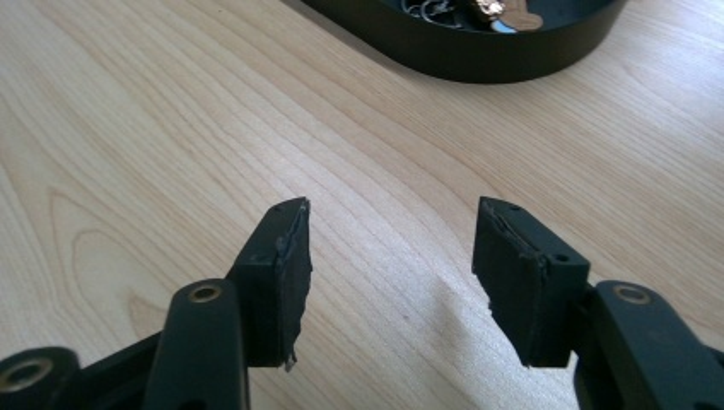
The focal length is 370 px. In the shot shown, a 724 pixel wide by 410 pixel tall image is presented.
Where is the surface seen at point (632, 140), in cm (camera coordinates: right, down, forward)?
(11.9, -2.8, 16.2)

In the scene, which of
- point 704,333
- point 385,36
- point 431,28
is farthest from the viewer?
point 385,36

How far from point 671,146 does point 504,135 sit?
0.07 m

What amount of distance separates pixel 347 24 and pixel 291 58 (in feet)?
0.12

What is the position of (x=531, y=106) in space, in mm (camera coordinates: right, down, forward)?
(80, -46, 173)

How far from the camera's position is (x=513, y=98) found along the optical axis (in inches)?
6.94

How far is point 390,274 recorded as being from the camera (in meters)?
0.14

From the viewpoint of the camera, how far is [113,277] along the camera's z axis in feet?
0.49

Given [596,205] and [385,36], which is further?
[385,36]

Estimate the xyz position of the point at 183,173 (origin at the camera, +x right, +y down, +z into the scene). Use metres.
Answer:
(-0.082, -0.014, 0.170)

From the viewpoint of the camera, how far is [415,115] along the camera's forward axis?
0.18 metres

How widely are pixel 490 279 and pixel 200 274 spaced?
0.11m

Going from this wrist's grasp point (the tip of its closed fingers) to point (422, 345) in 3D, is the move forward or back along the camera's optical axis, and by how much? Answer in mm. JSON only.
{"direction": "forward", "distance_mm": 19}

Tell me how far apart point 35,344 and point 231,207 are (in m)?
0.09

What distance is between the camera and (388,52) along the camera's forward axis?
0.19m

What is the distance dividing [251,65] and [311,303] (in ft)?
0.43

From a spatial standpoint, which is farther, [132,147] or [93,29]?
[93,29]

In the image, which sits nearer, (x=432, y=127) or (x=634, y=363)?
(x=634, y=363)

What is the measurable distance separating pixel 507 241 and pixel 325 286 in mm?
80

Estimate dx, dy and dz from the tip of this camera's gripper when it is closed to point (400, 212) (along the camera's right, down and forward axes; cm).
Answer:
(0.7, -0.3, 4.2)

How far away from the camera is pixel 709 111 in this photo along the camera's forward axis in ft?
0.54

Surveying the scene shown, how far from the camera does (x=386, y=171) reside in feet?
0.54

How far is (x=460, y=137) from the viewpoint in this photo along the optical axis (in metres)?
0.17

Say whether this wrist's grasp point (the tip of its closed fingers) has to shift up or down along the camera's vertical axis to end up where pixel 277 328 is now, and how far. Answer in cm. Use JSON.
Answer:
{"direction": "down", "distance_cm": 1.8}

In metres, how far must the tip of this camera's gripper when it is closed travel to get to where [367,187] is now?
0.05

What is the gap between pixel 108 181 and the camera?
171mm

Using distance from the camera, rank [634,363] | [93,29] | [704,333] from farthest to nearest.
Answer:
[93,29]
[704,333]
[634,363]
